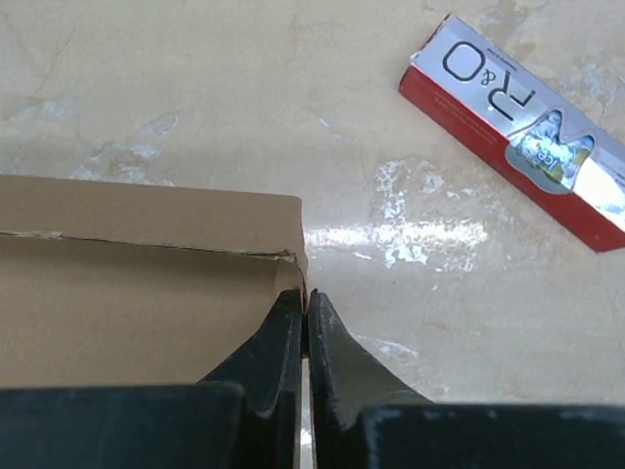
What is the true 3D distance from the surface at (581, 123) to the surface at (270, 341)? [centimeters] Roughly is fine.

30 centimeters

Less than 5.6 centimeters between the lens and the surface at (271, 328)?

no

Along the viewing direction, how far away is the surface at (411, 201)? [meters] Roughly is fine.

0.35 meters

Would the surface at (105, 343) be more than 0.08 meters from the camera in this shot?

yes

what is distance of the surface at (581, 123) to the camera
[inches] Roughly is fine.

13 inches

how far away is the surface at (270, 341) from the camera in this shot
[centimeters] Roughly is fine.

10 centimeters

